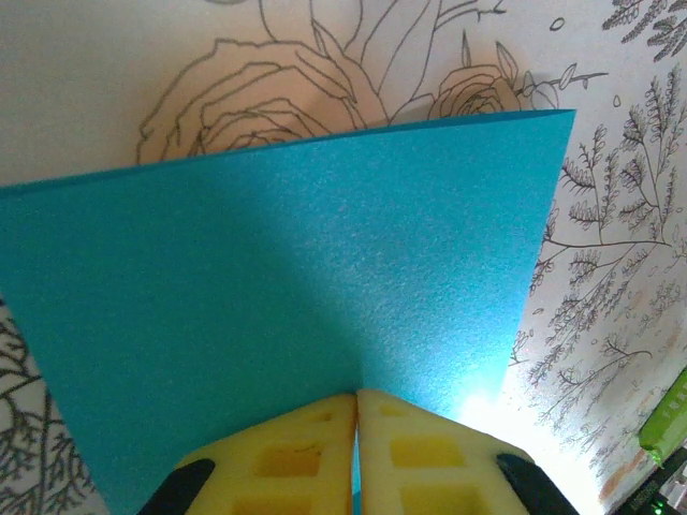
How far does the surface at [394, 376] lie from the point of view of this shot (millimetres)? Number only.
92
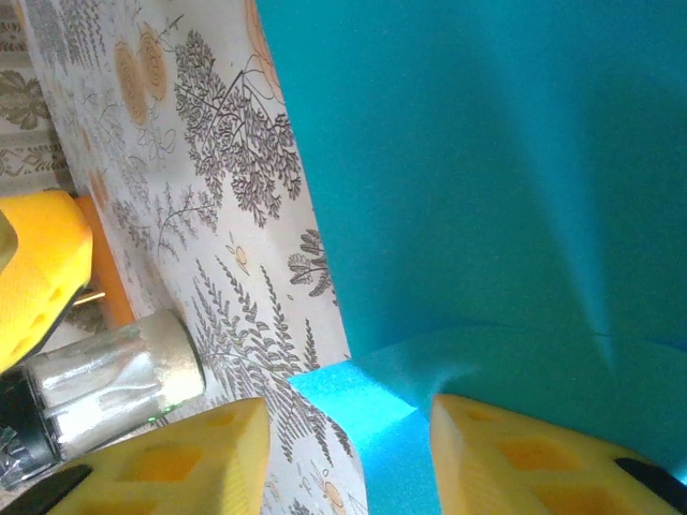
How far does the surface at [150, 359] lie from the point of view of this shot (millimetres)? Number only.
255
